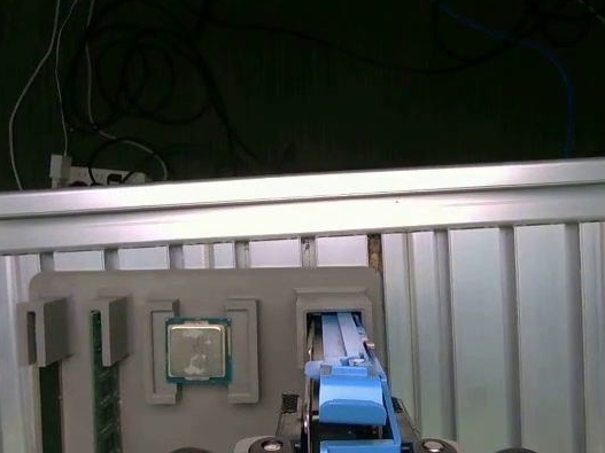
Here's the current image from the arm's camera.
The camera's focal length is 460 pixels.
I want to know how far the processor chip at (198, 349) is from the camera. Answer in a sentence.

That's 10.1 inches.

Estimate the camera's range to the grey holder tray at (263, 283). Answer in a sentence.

The camera is 10.5 inches from the grey holder tray at (263, 283).

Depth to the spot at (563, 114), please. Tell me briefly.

Maybe 43.1 inches.

